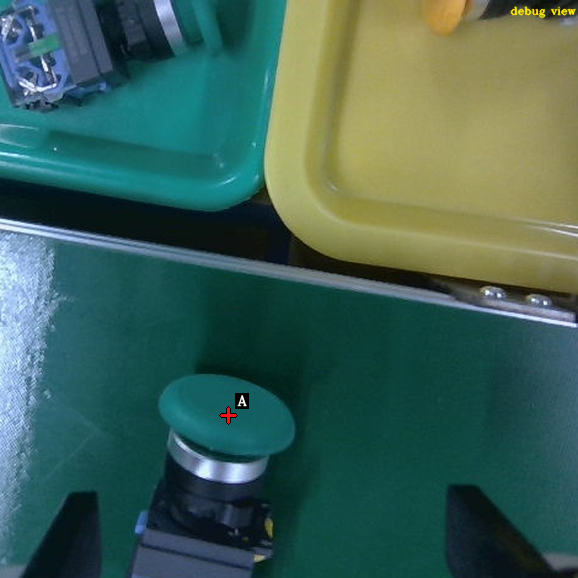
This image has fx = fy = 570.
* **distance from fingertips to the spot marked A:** 2.6 cm
